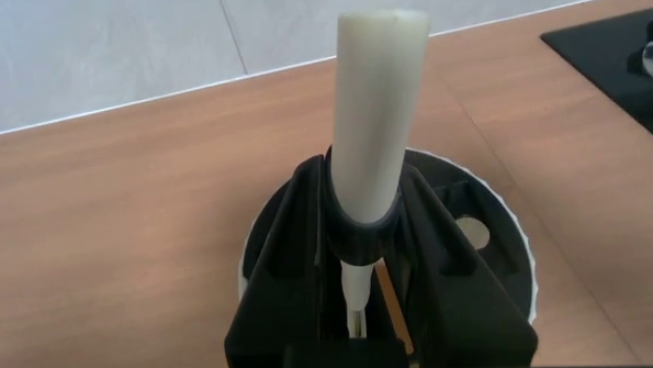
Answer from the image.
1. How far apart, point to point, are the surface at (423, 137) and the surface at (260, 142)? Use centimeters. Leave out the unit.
22.6
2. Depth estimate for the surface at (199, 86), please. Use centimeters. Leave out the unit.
62.2
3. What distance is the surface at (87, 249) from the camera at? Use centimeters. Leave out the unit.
41.7
